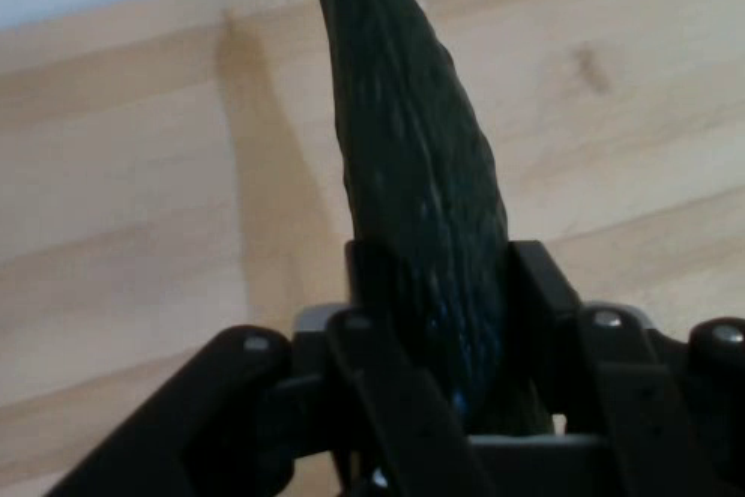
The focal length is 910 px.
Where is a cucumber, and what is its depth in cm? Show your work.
Pixel: (418, 155)
Opposite edges: (338, 138), (472, 110)
Size in the image = sqrt((472 - 338)^2 + (138 - 110)^2) = 137 px
Physical size ≈ 2.8 cm
Distance from the camera = focal length * physical size / size in the image = 910 * 2.8 / 137 = 18.6 cm
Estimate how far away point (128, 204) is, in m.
0.325
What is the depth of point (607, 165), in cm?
33.8
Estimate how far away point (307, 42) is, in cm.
35.5
